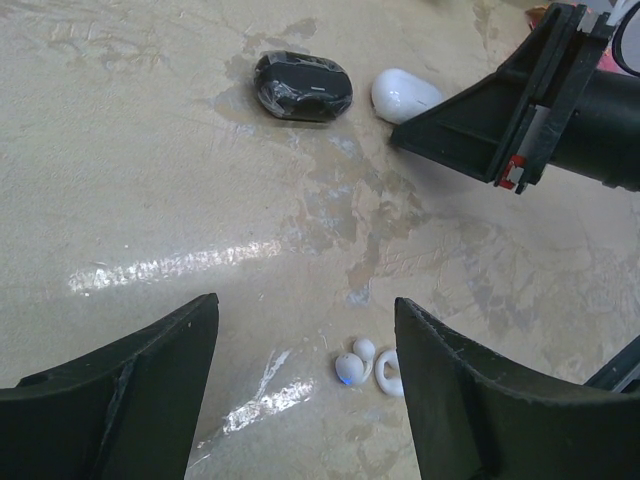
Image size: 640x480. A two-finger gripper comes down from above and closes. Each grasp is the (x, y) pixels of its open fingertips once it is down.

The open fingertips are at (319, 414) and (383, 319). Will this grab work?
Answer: Yes

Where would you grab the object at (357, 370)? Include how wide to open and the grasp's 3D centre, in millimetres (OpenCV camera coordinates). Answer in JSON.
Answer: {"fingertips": [[336, 332], [372, 395]], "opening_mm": 43, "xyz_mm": [16, 70, 224]}

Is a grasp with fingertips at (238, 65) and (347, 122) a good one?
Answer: Yes

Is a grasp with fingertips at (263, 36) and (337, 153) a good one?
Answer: Yes

